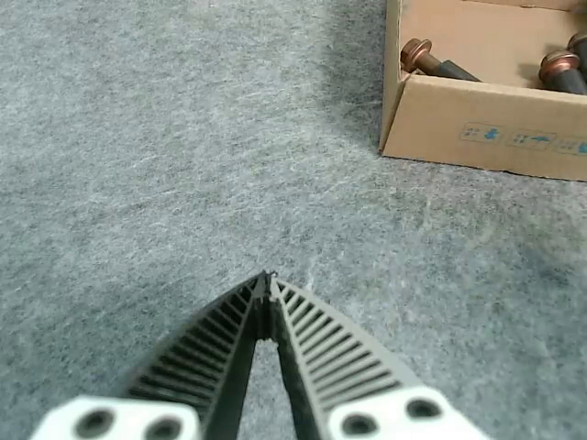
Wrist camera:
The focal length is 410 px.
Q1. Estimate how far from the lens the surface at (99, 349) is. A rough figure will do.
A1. About 0.17 metres

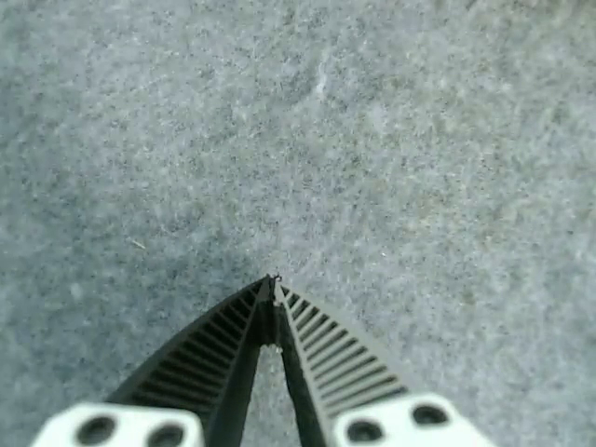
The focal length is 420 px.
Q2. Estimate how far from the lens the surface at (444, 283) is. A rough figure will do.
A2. About 0.14 metres

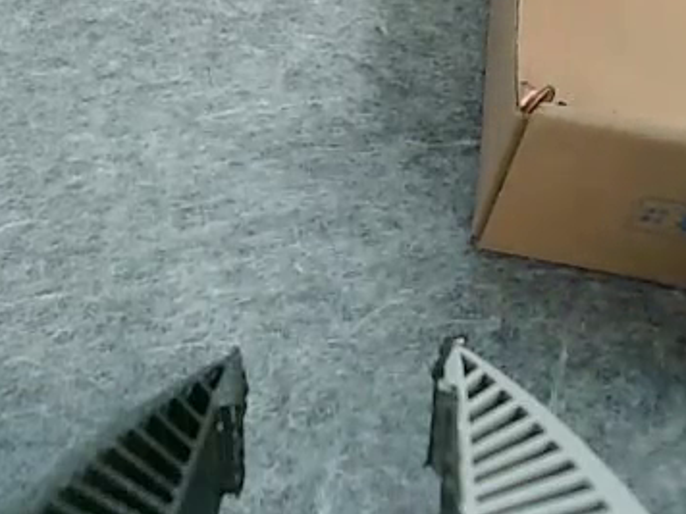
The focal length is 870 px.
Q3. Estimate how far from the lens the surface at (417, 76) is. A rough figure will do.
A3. About 0.28 metres

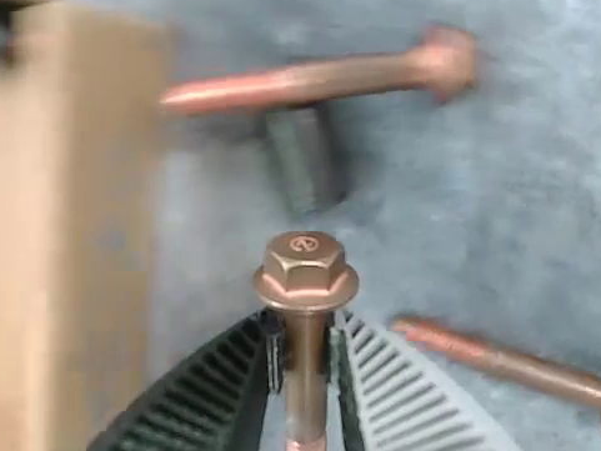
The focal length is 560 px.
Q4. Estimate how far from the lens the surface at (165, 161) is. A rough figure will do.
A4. About 0.17 metres

